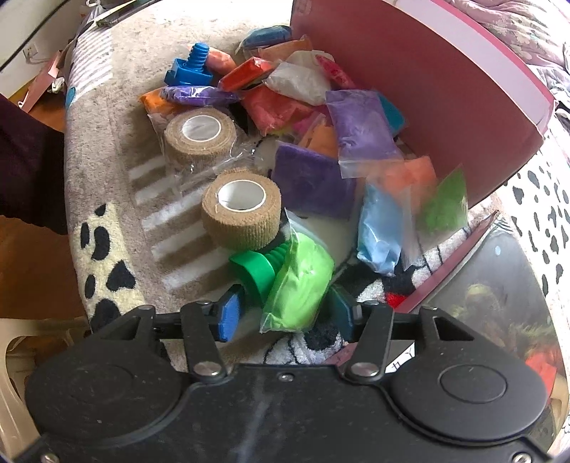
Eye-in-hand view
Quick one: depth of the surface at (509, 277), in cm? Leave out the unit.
14.8

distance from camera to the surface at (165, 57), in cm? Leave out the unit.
23.6

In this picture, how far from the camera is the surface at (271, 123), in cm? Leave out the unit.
18.4

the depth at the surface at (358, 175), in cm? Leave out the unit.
15.9

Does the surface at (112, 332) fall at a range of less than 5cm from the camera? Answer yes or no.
No

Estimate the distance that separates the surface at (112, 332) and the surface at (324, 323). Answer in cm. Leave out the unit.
12.3

